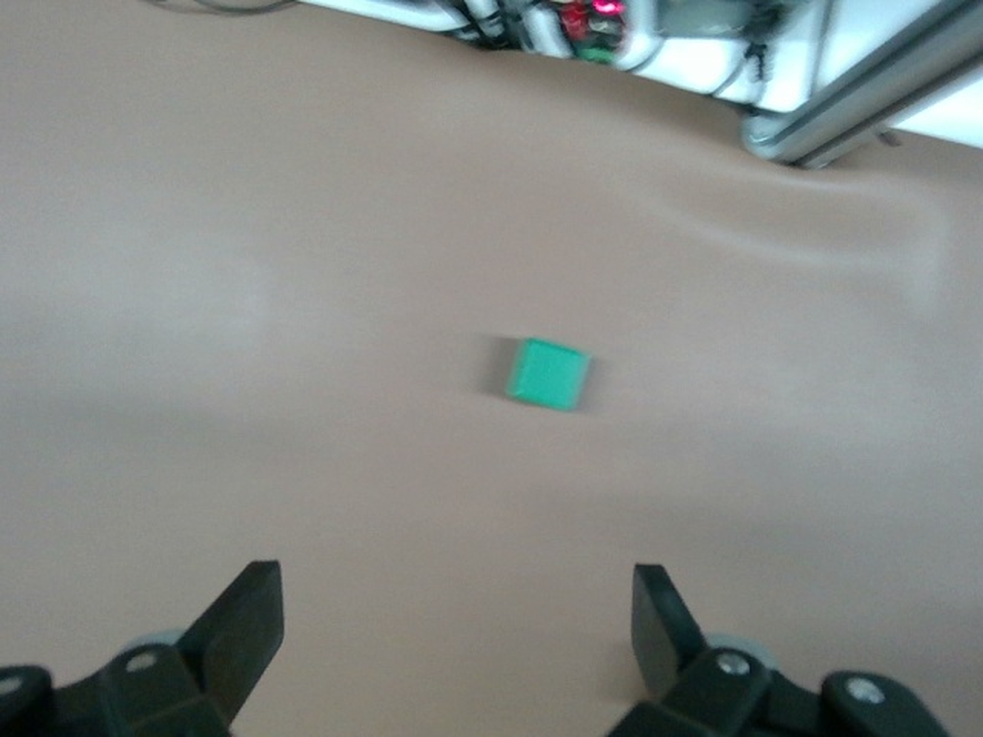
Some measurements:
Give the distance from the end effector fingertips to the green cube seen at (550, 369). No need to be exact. 0.33 m
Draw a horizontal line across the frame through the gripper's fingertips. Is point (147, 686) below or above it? below
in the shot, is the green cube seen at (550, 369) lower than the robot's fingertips no
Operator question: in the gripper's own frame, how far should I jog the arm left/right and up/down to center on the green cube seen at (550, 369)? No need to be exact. 0.05 m to the right, 0.04 m up
